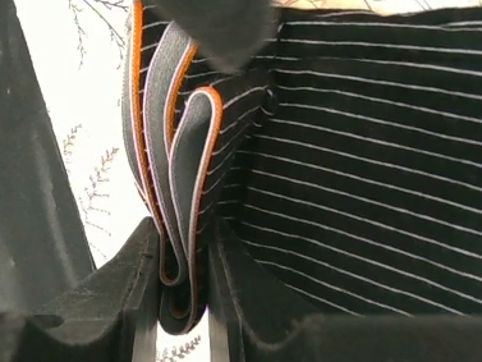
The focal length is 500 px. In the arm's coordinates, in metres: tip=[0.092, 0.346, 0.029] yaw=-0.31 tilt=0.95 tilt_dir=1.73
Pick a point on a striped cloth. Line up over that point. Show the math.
Striped cloth: pixel (409, 172)
Going straight down, the gripper lands at: (212, 220)
Gap right in the image ≈ 0.058 m
Gap up in the image ≈ 0.019 m
Image right, in the arm's axes = (cos(yaw), sin(yaw)) = (cos(-0.31), sin(-0.31)) = (0.952, -0.305)
Image up, in the arm's axes = (-sin(yaw), cos(yaw)) = (0.305, 0.952)
Move = gap right · image right + gap up · image up = 0.058 · (0.952, -0.305) + 0.019 · (0.305, 0.952) = (0.061, 0.000) m
New position = tip + move = (0.092, 0.346) + (0.061, 0.000) = (0.153, 0.346) m
Distance to move = √(0.061² + 0.000²) = 0.061 m
Lined up to begin with (within 0.02 m)? 0.061 ≥ 0.02, so no
